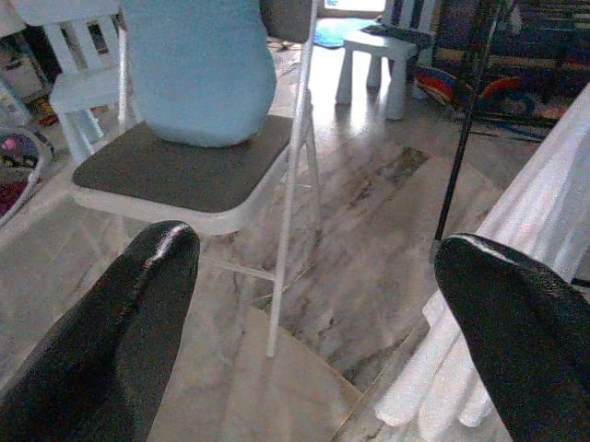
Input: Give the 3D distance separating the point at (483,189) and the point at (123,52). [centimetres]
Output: They're about 102.8 centimetres apart.
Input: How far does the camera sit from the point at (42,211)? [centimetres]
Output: I'd estimate 116.1 centimetres.
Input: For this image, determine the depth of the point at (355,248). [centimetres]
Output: Maybe 101.4 centimetres.
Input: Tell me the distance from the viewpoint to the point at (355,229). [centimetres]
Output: 106.0 centimetres, roughly.
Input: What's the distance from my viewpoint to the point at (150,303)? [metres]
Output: 0.071 metres from the camera.
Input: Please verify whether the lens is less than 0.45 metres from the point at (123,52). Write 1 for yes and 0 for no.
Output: 0
